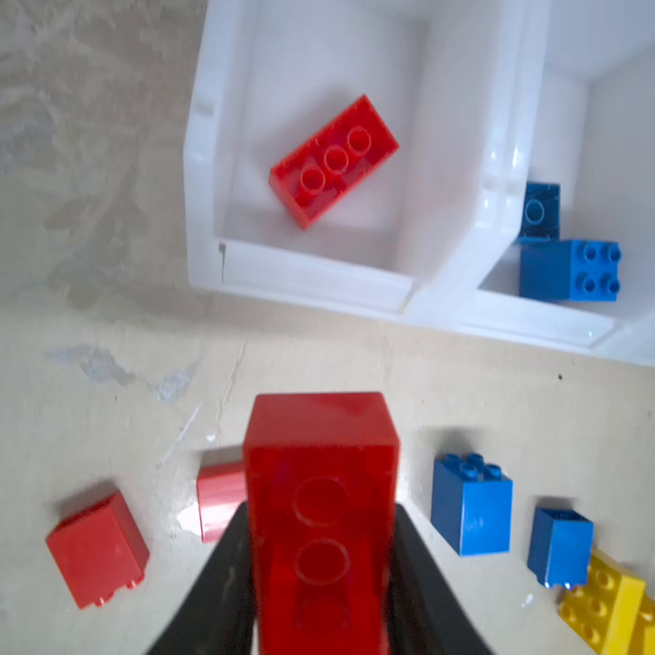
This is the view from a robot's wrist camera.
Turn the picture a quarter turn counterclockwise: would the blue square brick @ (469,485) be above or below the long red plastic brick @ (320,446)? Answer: Above.
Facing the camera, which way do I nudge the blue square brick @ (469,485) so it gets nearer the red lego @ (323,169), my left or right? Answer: Right.
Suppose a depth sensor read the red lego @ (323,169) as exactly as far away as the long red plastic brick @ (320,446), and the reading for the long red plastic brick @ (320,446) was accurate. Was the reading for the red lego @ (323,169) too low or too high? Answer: Too low.
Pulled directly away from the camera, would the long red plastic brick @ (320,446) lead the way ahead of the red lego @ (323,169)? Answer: No.
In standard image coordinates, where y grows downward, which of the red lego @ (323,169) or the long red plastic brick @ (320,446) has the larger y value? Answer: The long red plastic brick.
